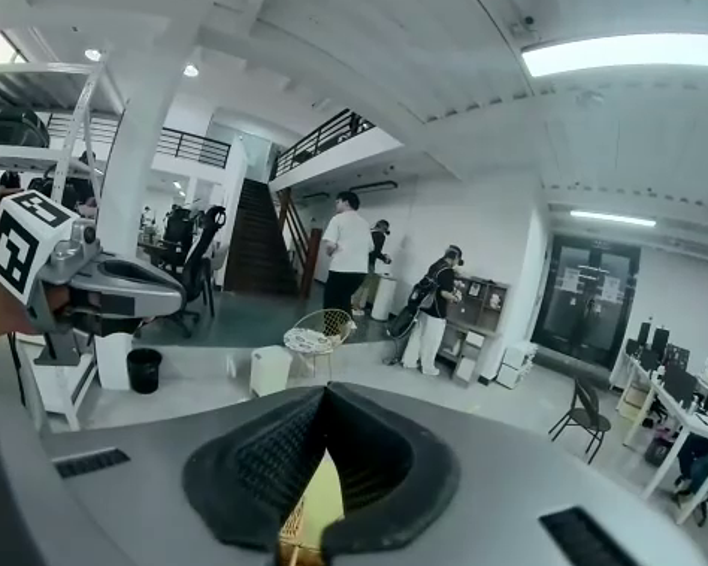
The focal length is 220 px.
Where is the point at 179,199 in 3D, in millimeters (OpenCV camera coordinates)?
(-5011, -2407, 5154)

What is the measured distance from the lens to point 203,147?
5046mm

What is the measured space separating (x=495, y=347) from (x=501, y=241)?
1341 mm

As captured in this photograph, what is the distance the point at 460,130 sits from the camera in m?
1.857

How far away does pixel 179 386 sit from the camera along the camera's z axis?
1.363m

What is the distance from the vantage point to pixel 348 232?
213.8 centimetres

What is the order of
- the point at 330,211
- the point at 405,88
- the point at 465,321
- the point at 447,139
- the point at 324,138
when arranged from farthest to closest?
the point at 330,211 → the point at 324,138 → the point at 465,321 → the point at 447,139 → the point at 405,88

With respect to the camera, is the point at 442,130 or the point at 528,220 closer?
the point at 442,130

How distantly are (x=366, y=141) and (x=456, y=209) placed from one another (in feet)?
5.395

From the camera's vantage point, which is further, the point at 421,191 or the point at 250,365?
the point at 421,191

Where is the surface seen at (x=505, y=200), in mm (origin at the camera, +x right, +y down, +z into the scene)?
(2011, -1046, 2591)

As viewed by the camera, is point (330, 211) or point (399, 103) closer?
point (399, 103)

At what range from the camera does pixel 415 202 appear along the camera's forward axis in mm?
3684

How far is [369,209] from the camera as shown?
14.745 feet

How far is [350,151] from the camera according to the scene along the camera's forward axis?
314.1cm

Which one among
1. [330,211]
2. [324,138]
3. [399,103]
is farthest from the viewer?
[330,211]

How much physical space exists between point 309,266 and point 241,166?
2002 millimetres

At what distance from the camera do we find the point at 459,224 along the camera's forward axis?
121.54 inches

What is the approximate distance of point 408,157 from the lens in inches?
118.56

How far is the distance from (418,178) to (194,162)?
5759 millimetres

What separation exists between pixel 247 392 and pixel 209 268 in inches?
47.97

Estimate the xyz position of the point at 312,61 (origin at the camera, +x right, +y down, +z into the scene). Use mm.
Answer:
(-286, -1762, 1311)

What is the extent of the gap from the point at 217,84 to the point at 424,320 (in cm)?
707.2
